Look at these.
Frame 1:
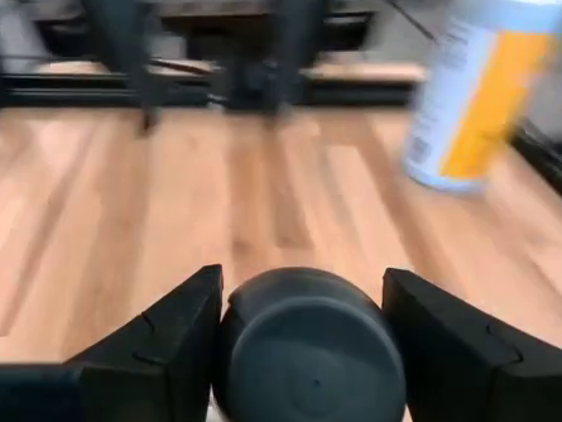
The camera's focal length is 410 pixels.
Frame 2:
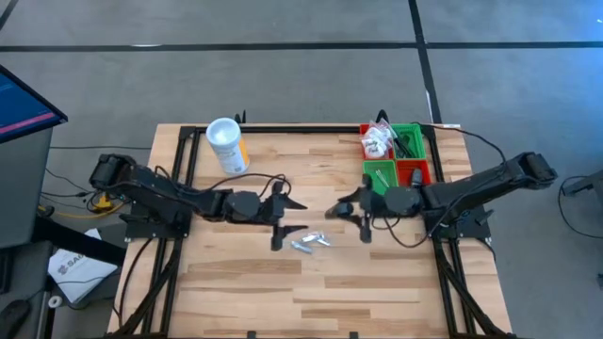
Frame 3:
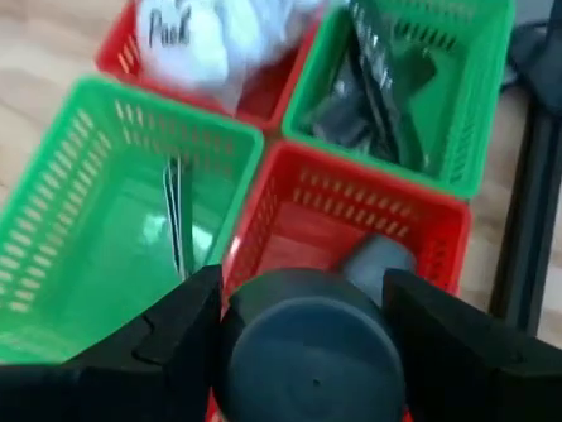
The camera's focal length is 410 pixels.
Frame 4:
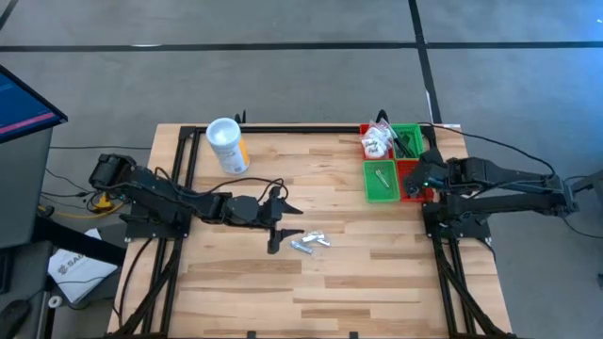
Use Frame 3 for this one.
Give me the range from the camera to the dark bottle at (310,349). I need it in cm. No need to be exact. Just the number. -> 7
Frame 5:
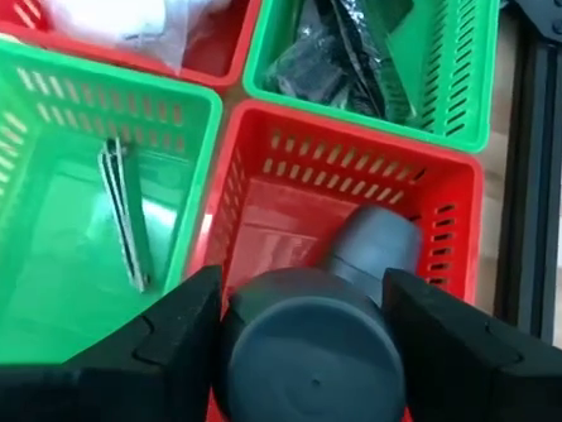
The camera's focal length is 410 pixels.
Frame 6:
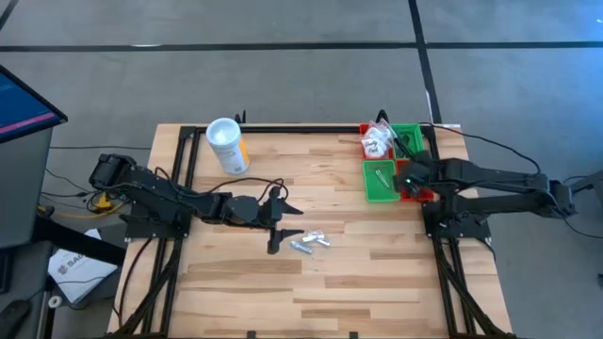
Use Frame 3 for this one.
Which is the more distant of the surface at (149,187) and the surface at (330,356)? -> surface at (149,187)
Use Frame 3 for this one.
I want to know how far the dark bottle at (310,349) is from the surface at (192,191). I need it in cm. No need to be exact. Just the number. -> 21
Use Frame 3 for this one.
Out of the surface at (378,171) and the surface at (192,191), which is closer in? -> surface at (378,171)
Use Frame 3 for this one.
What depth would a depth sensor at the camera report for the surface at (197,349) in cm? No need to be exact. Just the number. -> 7
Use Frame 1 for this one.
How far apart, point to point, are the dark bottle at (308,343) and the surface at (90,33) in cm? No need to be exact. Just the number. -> 19
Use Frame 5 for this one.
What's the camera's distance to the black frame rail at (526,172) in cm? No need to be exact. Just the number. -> 24
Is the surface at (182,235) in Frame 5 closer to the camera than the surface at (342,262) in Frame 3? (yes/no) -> yes
